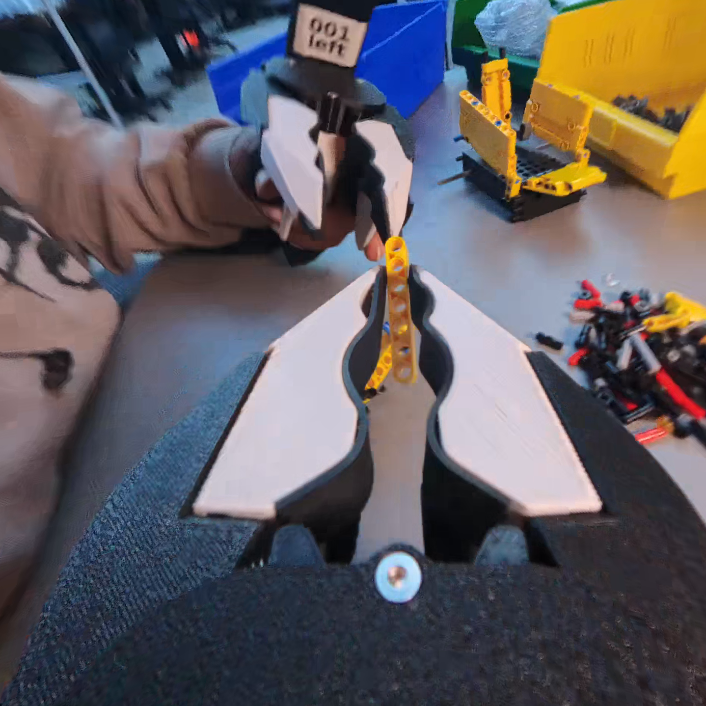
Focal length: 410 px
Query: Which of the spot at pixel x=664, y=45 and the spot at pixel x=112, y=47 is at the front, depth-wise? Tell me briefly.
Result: The spot at pixel x=664, y=45, by the look of it.
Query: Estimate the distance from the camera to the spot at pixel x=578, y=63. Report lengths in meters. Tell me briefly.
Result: 0.371m from the camera.
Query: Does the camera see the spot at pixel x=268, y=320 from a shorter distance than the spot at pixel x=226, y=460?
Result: No
